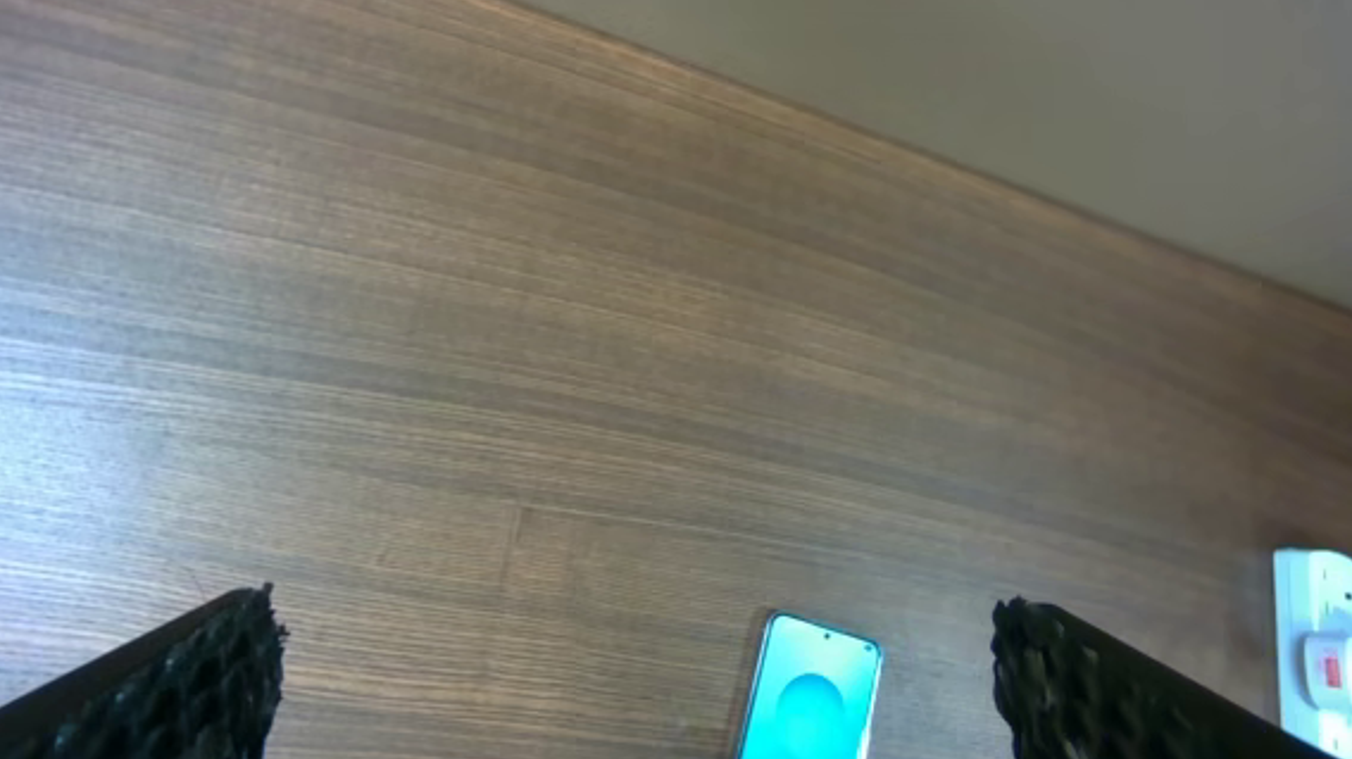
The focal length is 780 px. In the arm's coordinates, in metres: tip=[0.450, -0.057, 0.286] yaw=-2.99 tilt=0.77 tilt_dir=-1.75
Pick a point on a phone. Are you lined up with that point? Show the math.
Phone: pixel (803, 750)
Going straight down, the gripper lands at: (459, 586)
Offset right in the picture ≈ 0.181 m
Offset up in the picture ≈ -0.081 m
Picture right, in the arm's axes = (cos(yaw), sin(yaw)) = (cos(-2.99), sin(-2.99)) = (-0.989, -0.151)
Picture up, in the arm's axes = (-sin(yaw), cos(yaw)) = (0.151, -0.989)
Move = offset right × picture right + offset up × picture up = 0.181 × (-0.989, -0.151) + (-0.081) × (0.151, -0.989) = (-0.191, 0.053) m
Target = tip + move = (0.450, -0.057) + (-0.191, 0.053) = (0.259, -0.004) m
Length of the move = √((-0.191)² + 0.053²) = 0.198 m
Lined up (within 0.02 m)? 0.198 ≥ 0.02, so no
